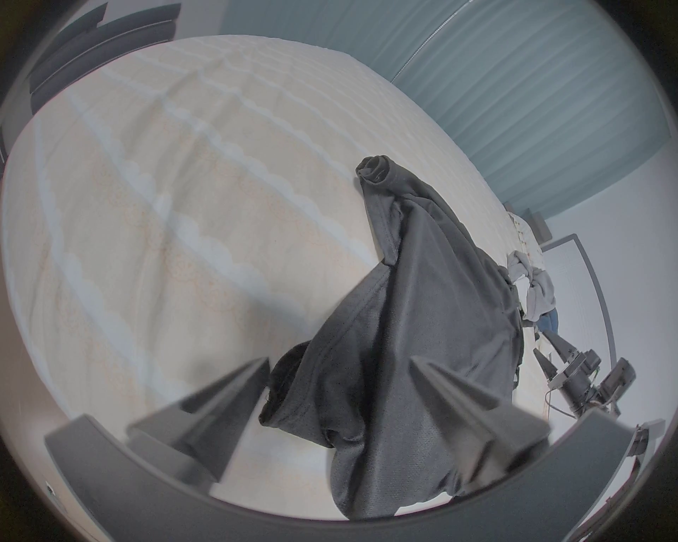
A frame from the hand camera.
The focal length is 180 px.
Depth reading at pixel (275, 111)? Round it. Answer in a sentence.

The range from the camera to pixel (275, 111) is 0.16 m.

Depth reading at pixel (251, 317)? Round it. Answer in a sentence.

The range from the camera to pixel (251, 317) is 0.10 m.

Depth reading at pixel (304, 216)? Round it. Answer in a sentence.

The range from the camera to pixel (304, 216) is 0.13 m.

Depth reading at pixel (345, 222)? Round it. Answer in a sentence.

The range from the camera to pixel (345, 222) is 0.15 m.

